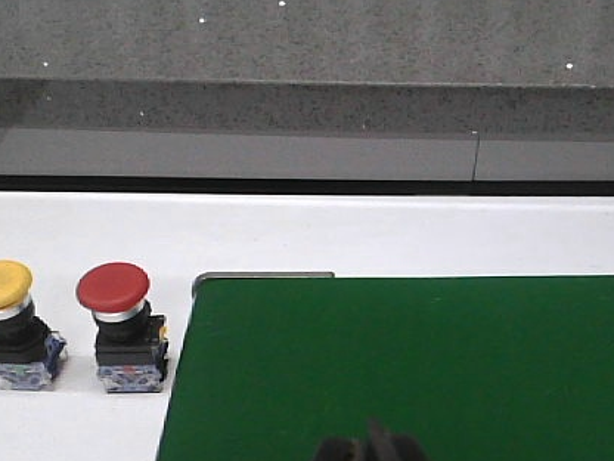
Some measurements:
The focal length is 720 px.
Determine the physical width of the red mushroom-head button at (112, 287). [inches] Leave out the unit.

1.5

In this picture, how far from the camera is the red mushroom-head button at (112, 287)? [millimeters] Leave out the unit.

394

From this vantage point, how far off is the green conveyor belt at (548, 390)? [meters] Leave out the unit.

0.347

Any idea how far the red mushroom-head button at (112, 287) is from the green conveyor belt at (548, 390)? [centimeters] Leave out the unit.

23.5

